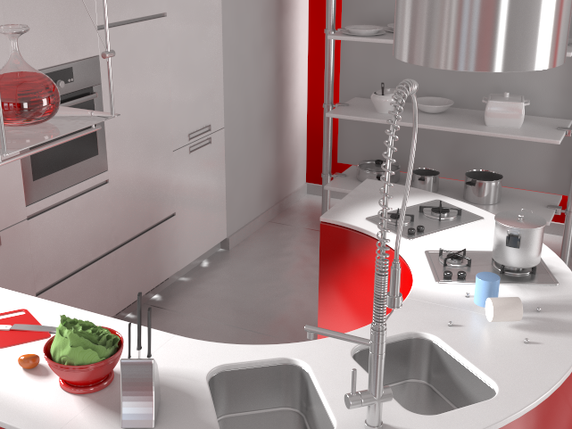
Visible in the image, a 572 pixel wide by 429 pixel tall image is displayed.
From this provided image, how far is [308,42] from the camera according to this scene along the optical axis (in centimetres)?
606

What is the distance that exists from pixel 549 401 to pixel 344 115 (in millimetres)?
3099

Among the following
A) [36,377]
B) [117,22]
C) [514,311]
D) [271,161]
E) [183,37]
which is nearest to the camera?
[36,377]

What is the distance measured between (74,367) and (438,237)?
1.73 m

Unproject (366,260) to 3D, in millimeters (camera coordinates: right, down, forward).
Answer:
(352, 203, 3488)

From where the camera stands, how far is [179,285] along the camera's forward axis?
4.89 meters

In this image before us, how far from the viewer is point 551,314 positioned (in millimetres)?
2741

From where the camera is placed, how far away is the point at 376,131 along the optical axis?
573 centimetres

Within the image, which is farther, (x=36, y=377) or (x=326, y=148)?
(x=326, y=148)

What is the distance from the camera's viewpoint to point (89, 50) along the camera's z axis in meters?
3.78

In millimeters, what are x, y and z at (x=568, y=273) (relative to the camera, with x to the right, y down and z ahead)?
(1077, 224, 3047)

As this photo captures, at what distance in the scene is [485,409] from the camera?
222 cm

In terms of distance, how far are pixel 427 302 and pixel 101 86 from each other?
2028 millimetres

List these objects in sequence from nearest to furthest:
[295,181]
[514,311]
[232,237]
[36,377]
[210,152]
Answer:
1. [36,377]
2. [514,311]
3. [210,152]
4. [232,237]
5. [295,181]

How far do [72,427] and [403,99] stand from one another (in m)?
1.22

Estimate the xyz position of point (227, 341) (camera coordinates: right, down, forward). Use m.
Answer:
(-0.32, 0.68, 4.27)

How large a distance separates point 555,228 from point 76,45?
3.63 m

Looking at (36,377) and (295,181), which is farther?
(295,181)

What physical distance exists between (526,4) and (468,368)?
1234 millimetres

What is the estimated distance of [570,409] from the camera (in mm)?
2555

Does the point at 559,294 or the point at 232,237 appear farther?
the point at 232,237

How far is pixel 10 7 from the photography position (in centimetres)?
328

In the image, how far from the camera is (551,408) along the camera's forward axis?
2359 millimetres
